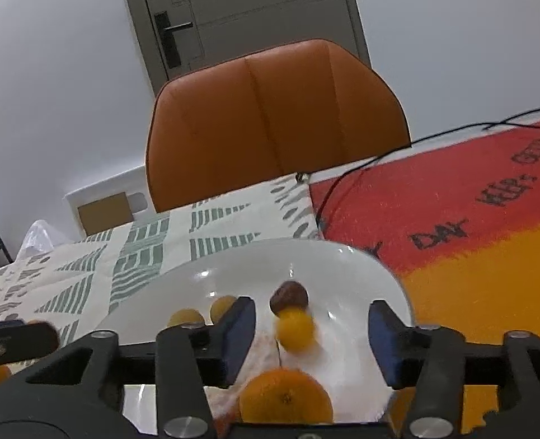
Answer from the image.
The distance from the camera to the spot at pixel (47,8) is 140 cm.
Of the spot at pixel (83,140) and the spot at pixel (403,174), the shallower in depth is the spot at pixel (403,174).
In camera coordinates, the spot at pixel (132,138) has a depth of 166 cm.
Relative to the camera, the spot at pixel (130,233) sits at a depth of 51 cm.
Straight-line distance, the spot at pixel (130,233) to the spot at pixel (83,140): 133 cm.
